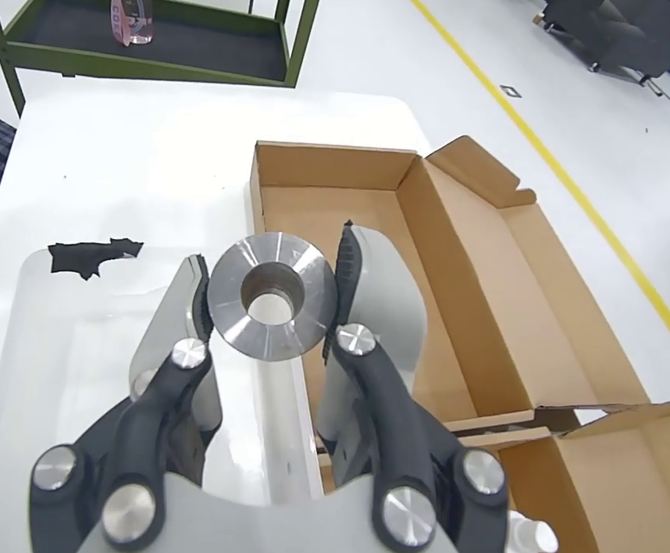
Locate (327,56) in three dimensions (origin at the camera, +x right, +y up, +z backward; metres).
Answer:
(-0.046, 1.173, -1.917)

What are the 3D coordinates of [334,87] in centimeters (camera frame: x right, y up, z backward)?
(-1.1, 92.5, -177.4)

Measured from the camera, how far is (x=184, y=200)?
1.384 ft

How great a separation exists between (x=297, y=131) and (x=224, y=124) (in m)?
0.11

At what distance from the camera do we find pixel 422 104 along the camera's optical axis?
6.292ft

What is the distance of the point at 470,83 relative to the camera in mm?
2207

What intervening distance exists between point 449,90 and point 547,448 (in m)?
2.15

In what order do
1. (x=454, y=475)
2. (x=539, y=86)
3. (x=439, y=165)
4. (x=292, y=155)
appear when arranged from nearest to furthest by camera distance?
1. (x=454, y=475)
2. (x=292, y=155)
3. (x=439, y=165)
4. (x=539, y=86)

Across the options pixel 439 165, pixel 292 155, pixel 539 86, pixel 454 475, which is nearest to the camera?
pixel 454 475

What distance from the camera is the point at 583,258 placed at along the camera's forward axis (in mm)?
1627

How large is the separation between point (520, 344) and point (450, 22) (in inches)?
120.35

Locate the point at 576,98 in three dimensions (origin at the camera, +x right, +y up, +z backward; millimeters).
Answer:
(1594, 1173, -2525)

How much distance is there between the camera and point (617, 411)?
317 millimetres

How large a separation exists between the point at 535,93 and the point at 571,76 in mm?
627

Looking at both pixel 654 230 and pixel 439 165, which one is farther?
pixel 654 230

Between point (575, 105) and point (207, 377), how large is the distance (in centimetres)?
306.9

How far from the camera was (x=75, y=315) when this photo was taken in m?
0.32

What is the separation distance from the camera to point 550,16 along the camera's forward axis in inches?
123.69

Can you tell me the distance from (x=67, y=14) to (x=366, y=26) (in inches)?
74.45

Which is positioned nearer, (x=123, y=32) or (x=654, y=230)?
(x=123, y=32)

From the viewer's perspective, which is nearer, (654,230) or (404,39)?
(654,230)

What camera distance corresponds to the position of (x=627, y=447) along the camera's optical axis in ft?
1.30

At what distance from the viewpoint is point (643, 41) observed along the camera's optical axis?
2.73 m
